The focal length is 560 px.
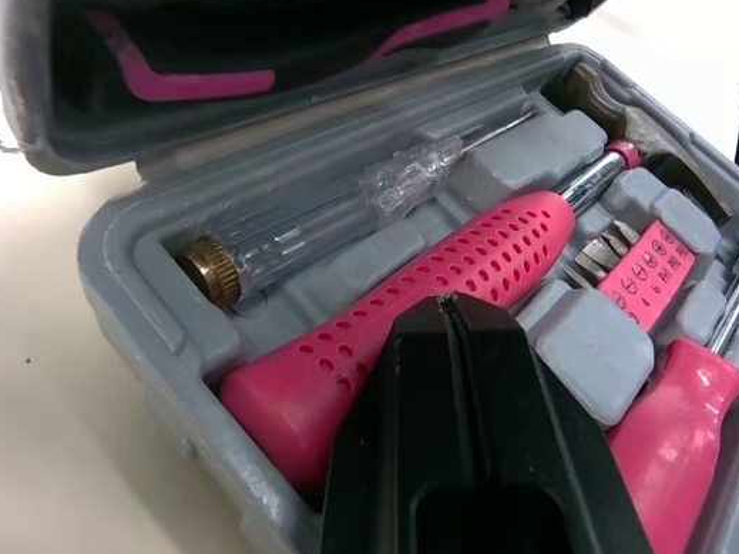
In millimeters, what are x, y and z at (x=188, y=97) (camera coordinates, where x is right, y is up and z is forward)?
(-31, 31, 98)

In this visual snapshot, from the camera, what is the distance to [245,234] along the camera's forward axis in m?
0.118

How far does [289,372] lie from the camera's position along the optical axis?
0.091 meters

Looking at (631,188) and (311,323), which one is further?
(631,188)

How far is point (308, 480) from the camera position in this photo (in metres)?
0.084

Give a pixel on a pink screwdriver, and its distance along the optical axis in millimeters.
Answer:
(675, 422), 109 millimeters

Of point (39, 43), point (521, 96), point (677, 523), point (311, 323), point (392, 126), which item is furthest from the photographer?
point (521, 96)

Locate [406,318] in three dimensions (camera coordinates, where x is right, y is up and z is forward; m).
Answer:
(0.006, -0.006, 0.088)

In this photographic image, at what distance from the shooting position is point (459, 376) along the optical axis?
2.67 inches

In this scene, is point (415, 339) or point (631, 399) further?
point (631, 399)

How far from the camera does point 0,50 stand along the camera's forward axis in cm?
7.3

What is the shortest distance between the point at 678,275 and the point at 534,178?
4.7cm

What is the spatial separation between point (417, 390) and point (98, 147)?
7.2 cm

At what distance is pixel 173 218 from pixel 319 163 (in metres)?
0.036

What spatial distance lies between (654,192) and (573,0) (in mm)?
66

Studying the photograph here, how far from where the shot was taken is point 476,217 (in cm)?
13.9

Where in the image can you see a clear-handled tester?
(319, 224)

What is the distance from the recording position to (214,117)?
0.371ft

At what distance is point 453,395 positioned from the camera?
0.064 m
